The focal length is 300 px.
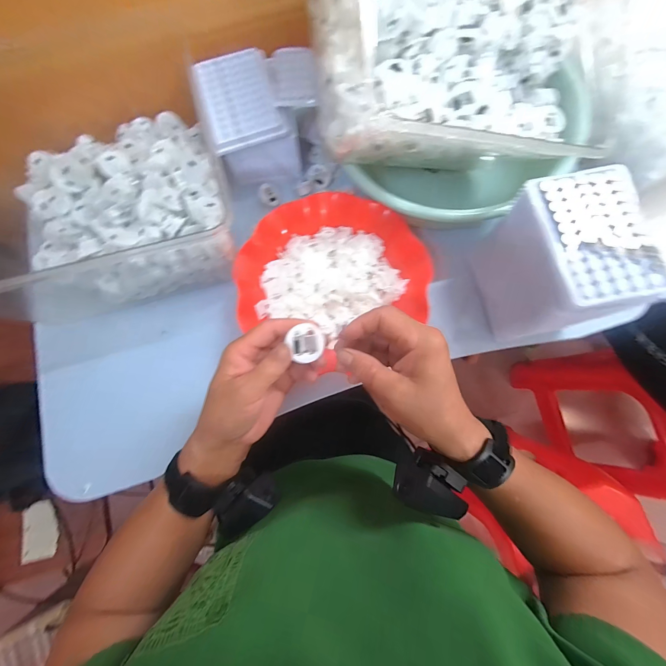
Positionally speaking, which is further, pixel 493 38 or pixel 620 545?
pixel 493 38

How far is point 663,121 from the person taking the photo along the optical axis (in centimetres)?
35.8

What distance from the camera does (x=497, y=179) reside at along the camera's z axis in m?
0.429

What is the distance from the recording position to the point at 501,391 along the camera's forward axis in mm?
1099

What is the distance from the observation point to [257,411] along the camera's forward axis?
257mm

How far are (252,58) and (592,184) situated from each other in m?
0.424

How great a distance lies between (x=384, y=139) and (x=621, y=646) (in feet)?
1.347

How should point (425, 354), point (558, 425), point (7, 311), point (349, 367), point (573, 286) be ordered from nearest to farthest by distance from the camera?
point (425, 354)
point (349, 367)
point (573, 286)
point (7, 311)
point (558, 425)

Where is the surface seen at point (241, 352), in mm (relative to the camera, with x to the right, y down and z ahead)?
(-78, 16, 257)

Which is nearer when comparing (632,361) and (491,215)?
(491,215)

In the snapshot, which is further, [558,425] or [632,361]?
[558,425]

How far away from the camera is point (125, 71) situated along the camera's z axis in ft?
1.561

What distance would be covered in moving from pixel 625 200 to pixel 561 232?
0.066 meters

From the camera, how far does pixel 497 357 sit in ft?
3.648

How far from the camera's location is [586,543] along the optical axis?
239 mm

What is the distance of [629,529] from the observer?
54.7 centimetres

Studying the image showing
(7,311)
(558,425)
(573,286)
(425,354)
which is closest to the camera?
(425,354)

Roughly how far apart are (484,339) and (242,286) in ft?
1.028

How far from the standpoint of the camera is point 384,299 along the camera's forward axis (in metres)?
0.392

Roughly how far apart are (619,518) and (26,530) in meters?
1.028

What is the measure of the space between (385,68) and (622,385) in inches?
33.84

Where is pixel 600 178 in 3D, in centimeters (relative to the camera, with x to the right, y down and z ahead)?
(25.2, -14.6, 28.4)

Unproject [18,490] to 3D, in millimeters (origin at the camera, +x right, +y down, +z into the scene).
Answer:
(-524, 262, 503)
